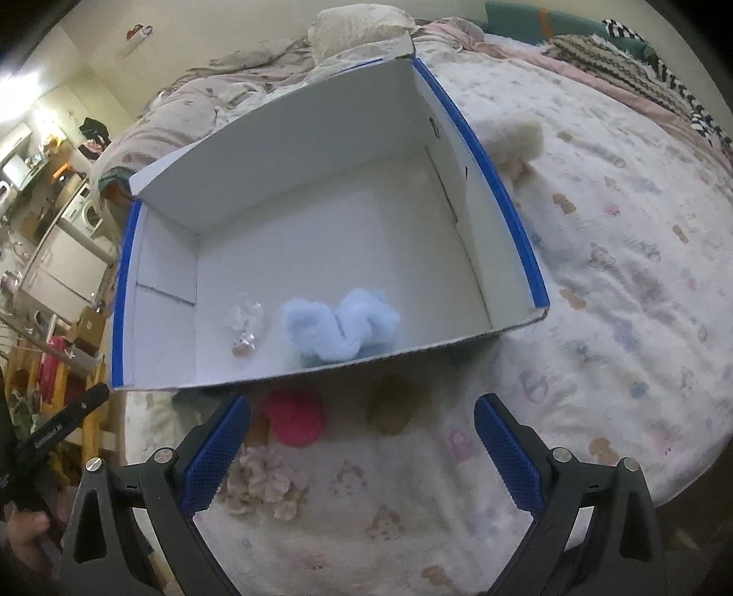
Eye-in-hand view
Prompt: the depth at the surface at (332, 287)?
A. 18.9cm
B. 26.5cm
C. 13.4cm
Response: B

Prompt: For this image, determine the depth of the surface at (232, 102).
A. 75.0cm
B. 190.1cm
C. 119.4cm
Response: A

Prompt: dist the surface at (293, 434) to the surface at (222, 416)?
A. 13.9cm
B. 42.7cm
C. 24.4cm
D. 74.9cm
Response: A

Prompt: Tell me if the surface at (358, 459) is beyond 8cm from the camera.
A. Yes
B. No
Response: A

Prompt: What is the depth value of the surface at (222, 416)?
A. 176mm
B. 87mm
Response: B

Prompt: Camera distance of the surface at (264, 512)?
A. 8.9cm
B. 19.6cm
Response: B

